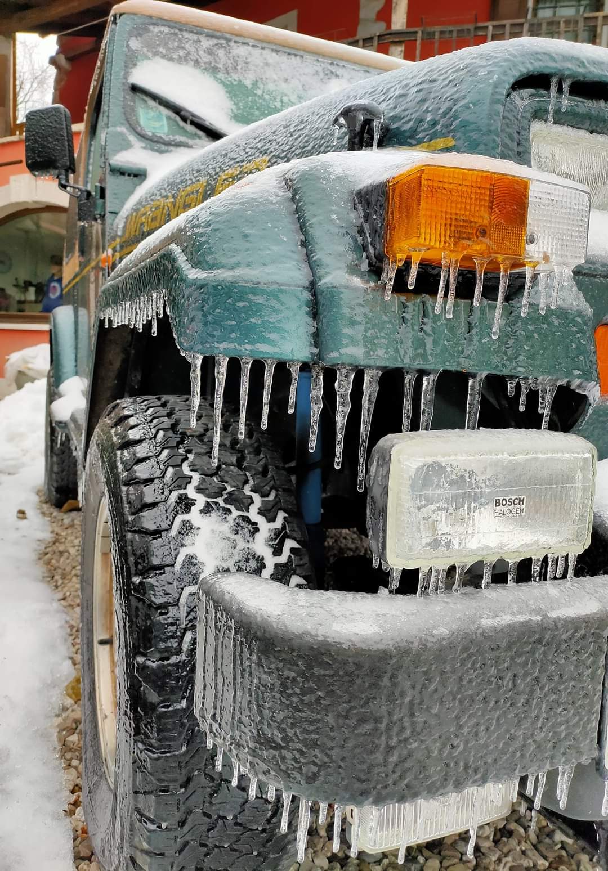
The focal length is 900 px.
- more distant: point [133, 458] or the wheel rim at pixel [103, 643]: the wheel rim at pixel [103, 643]
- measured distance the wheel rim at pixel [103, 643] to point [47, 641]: 25.9 inches
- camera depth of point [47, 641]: 73.7 inches
